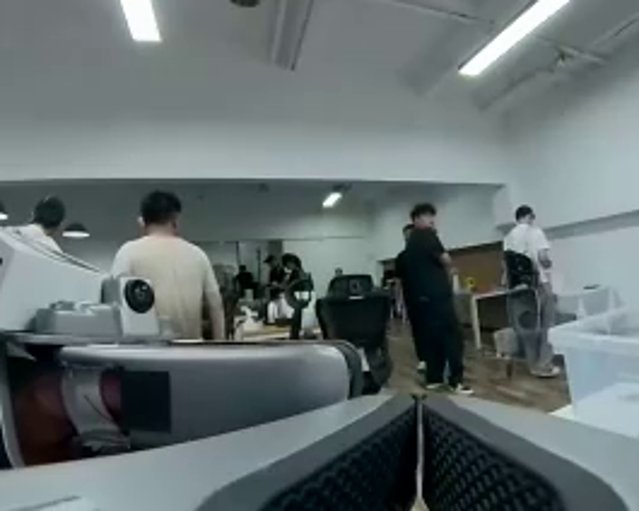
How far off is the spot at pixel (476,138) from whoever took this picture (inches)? roughly 160.3 in
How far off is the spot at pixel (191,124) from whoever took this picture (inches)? roughly 136.7 in
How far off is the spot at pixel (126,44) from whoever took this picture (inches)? roughly 130.3 in
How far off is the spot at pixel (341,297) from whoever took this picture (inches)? roughly 94.3 in
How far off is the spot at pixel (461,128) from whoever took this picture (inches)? roughly 159.2 in
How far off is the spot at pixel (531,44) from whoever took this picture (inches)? roughly 115.2 in
